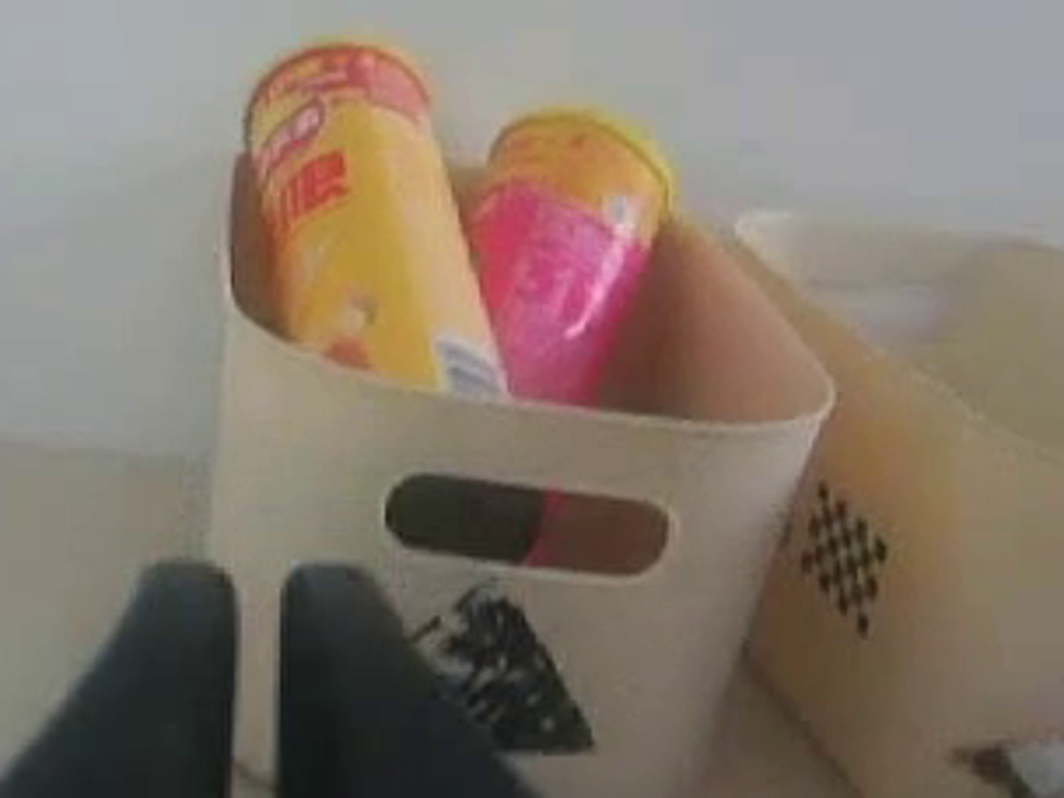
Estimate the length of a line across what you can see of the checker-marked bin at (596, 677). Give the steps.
True span ≈ 15.7 cm
Edges: (214, 471), (773, 546)
Span in the image = √((773 − 214)² + (546 − 471)²) = 564 px
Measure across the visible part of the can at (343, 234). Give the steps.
True span ≈ 6.2 cm
Edges: (270, 254), (453, 206)
Span in the image = √((453 − 270)² + (254 − 206)²) = 189 px
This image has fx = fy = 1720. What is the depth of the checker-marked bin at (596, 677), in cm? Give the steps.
Depth = focal length × true span ÷ span in the image = 1720 × 15.7 ÷ 564 = 47.9 cm
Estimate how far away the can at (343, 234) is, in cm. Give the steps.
Depth = focal length × true span ÷ span in the image = 1720 × 6.2 ÷ 189 = 56.4 cm
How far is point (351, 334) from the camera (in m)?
0.503
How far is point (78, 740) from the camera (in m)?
0.089
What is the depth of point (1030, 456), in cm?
47.4
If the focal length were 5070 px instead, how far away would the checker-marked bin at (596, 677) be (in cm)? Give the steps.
Depth = focal length × true span ÷ span in the image = 5070 × 15.7 ÷ 564 = 141.1 cm
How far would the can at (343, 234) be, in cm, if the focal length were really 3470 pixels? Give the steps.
Depth = focal length × true span ÷ span in the image = 3470 × 6.2 ÷ 189 = 113.8 cm
